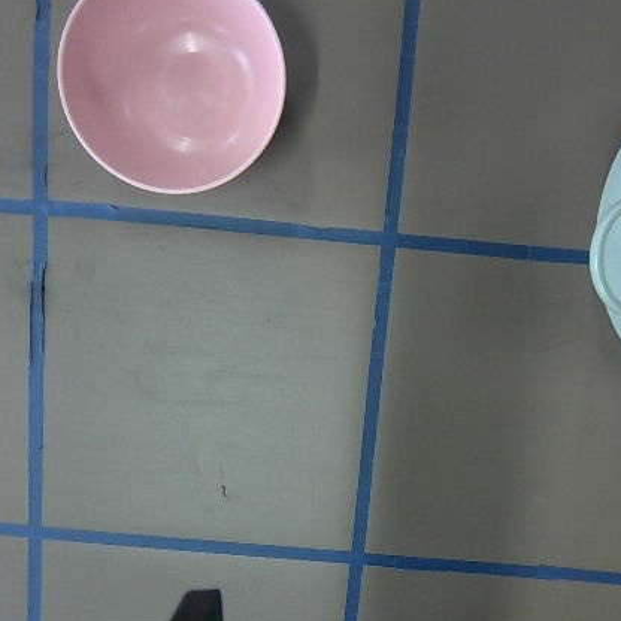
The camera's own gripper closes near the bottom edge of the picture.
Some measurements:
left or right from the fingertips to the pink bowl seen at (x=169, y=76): left
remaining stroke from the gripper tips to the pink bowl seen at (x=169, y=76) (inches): 12.4
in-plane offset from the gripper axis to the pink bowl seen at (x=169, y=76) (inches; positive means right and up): -5.8, 8.2
